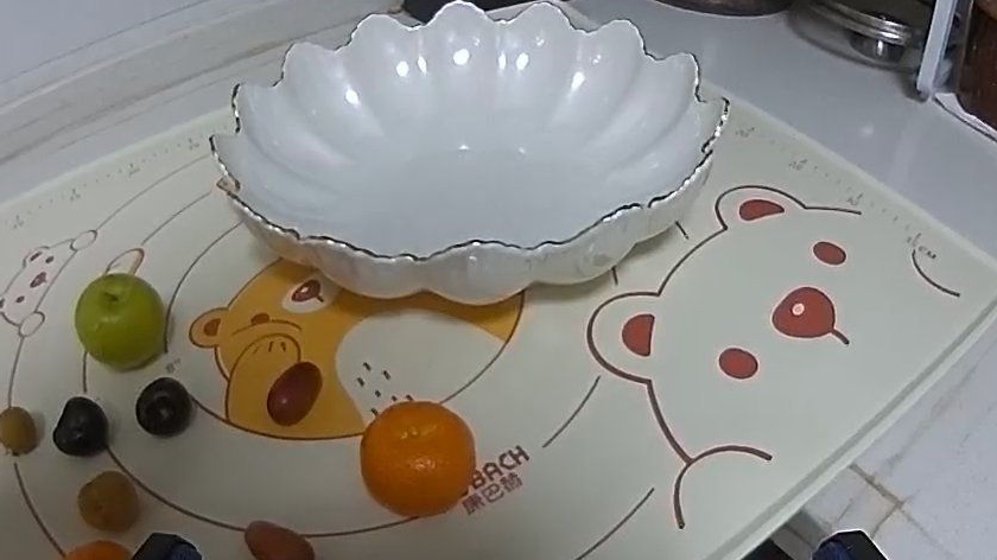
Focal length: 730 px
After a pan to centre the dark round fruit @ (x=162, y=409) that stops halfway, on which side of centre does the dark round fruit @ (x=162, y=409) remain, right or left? left
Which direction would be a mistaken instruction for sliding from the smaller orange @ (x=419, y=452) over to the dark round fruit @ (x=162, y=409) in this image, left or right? right
